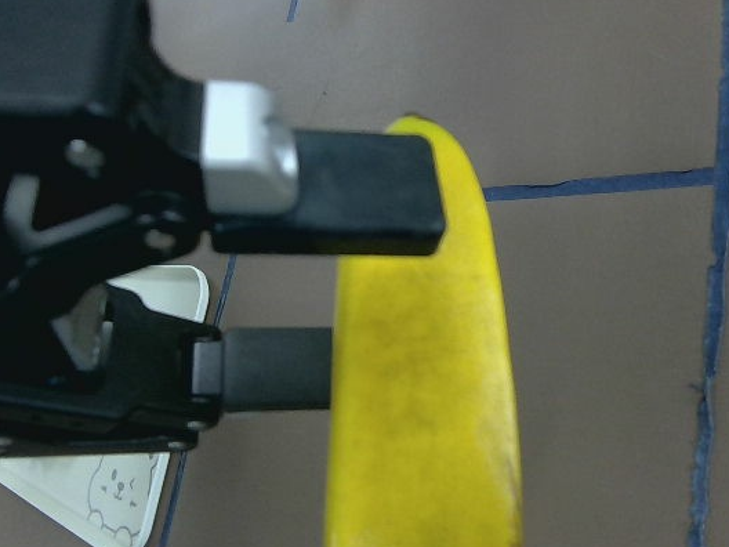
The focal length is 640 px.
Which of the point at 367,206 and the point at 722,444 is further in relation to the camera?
the point at 722,444

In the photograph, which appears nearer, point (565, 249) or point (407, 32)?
point (565, 249)

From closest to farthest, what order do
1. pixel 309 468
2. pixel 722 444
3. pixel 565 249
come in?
pixel 722 444, pixel 565 249, pixel 309 468

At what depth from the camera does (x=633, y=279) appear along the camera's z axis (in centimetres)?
34.6

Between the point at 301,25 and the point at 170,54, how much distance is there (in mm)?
255

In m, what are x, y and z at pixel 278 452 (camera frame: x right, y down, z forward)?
(-0.065, 0.134, 0.481)

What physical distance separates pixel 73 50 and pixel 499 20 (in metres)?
0.418

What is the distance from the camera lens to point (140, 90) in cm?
9.7

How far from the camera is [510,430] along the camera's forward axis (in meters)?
0.123

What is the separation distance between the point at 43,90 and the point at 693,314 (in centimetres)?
31.7

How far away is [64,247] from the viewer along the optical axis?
0.115 metres

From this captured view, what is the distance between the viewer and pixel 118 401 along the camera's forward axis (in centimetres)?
17.8

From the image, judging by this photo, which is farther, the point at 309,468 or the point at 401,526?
the point at 309,468

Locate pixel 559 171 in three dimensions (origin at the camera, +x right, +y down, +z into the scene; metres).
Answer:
(0.120, -0.062, 0.392)

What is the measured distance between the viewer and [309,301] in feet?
1.652

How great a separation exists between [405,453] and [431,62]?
0.420 metres

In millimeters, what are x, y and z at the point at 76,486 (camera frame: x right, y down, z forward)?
(-292, 217, 648)

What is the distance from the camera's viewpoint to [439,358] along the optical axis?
5.04 inches

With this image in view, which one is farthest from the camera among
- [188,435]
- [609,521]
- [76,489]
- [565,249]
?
[76,489]

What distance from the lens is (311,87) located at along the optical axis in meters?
0.581

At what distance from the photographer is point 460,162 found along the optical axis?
5.97 inches

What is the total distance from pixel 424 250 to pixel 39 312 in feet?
0.267

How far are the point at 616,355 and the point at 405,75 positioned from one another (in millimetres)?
278
